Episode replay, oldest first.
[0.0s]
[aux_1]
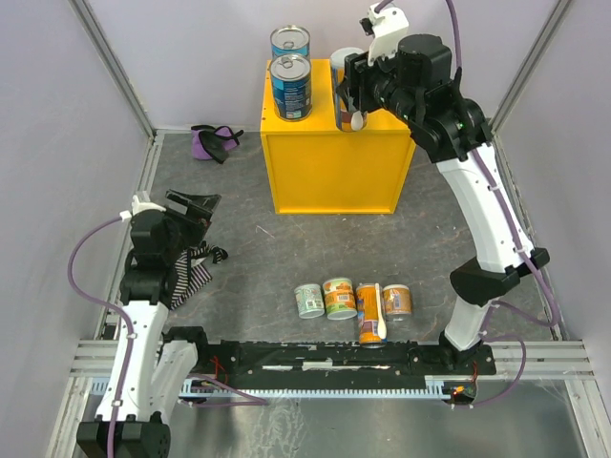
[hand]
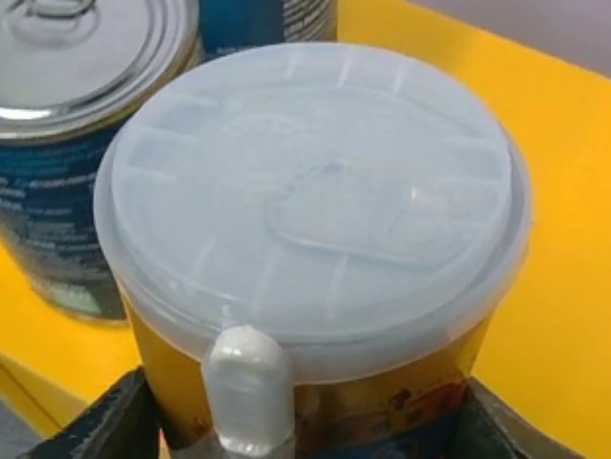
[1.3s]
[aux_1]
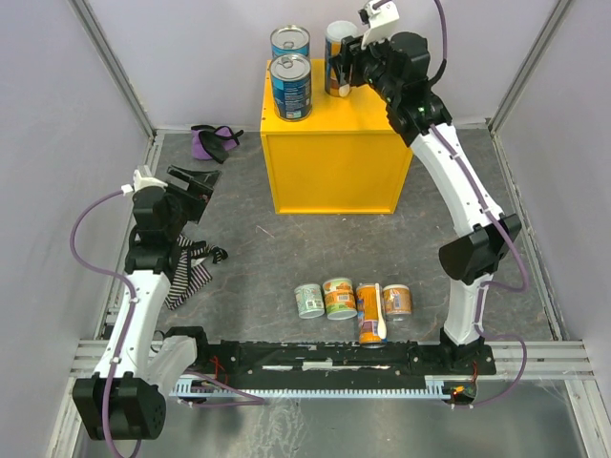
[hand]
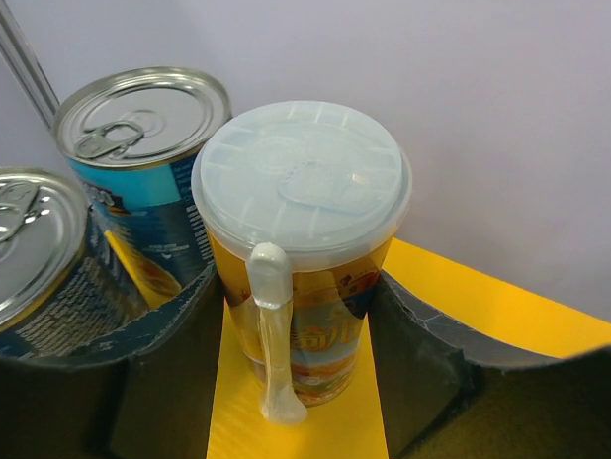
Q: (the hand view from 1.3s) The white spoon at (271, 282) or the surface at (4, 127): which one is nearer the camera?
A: The white spoon at (271, 282)
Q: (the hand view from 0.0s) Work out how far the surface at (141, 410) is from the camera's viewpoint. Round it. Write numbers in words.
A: Twelve centimetres
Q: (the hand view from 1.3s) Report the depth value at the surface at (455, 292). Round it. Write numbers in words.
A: Twenty-five centimetres
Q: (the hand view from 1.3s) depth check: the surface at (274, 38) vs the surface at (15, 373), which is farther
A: The surface at (274, 38)
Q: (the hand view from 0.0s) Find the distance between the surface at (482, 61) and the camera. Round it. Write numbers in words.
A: Thirty-six centimetres
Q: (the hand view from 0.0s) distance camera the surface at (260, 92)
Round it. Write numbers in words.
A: Thirteen centimetres
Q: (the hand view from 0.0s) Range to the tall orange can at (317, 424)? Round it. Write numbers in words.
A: Eleven centimetres
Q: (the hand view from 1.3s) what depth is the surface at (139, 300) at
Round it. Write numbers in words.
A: Nineteen centimetres
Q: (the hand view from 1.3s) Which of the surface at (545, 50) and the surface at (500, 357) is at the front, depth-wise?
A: The surface at (500, 357)
